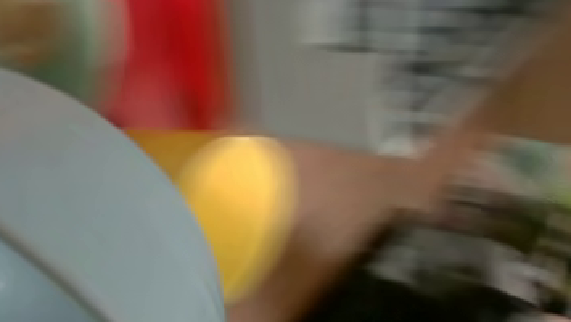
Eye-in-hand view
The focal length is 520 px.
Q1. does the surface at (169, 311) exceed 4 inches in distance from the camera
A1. no

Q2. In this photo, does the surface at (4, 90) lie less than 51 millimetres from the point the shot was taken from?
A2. no

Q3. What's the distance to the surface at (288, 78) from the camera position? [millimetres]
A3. 336 millimetres

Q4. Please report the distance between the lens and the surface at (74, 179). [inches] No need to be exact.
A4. 3 inches

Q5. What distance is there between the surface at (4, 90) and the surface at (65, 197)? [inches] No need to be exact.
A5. 1 inch

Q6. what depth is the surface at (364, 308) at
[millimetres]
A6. 535 millimetres

